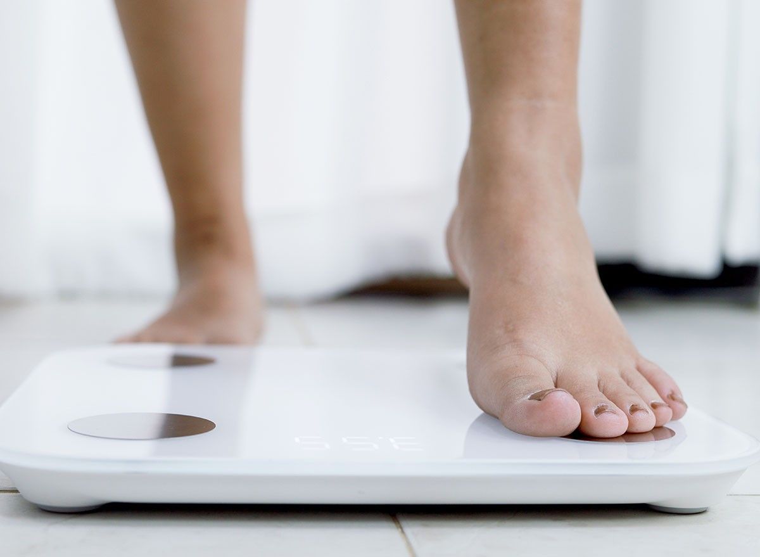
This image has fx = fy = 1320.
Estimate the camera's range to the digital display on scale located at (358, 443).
53 centimeters
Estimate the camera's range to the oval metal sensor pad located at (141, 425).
54 centimeters
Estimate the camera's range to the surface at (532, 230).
64 centimeters
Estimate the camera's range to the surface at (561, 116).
68 centimeters
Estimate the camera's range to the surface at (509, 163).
66 centimeters
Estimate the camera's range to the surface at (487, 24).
68 centimeters
